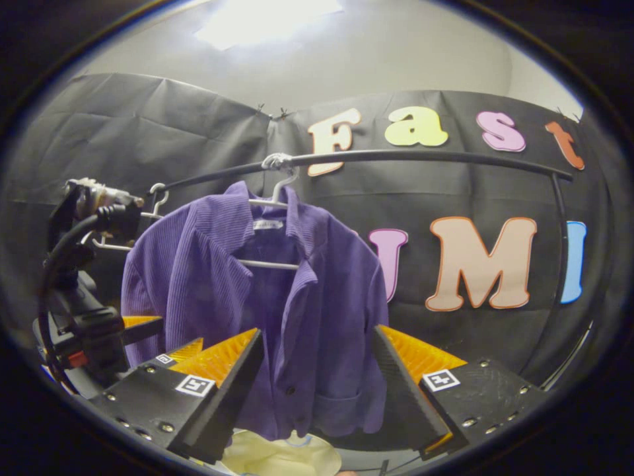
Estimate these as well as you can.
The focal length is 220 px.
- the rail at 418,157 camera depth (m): 0.253
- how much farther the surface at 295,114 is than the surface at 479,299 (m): 0.587
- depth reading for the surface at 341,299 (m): 0.333
